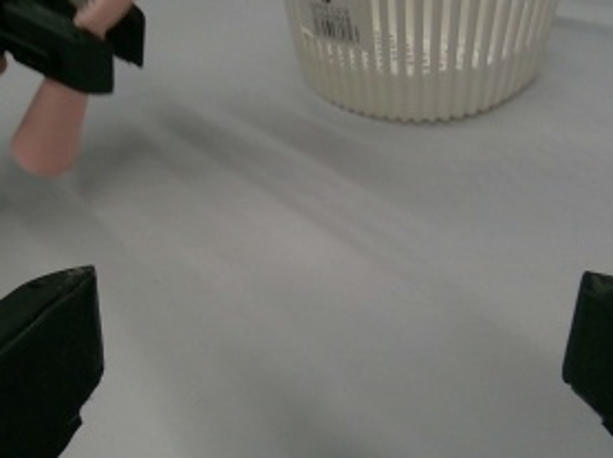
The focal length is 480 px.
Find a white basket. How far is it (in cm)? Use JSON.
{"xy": [470, 27], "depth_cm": 21.7}
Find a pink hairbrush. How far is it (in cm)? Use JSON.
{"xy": [45, 142], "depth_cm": 23.1}
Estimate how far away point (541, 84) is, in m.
0.27
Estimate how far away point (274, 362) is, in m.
0.18
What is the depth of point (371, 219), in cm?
22.4
